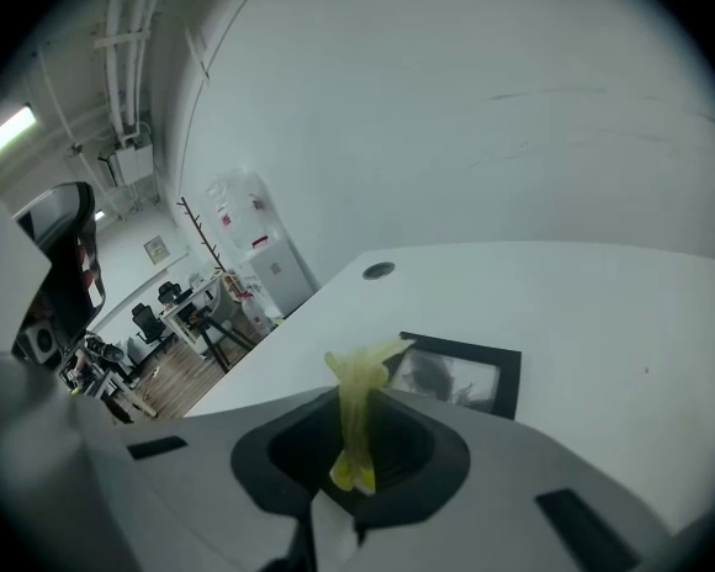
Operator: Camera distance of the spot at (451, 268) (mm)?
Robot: 296 mm
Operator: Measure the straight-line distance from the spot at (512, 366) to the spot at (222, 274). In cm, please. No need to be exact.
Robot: 260 cm
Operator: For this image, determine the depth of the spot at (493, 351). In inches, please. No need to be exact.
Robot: 5 in
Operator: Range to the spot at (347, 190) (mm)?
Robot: 716 mm
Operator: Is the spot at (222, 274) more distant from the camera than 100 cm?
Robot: yes
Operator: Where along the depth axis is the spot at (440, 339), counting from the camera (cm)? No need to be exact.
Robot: 17 cm
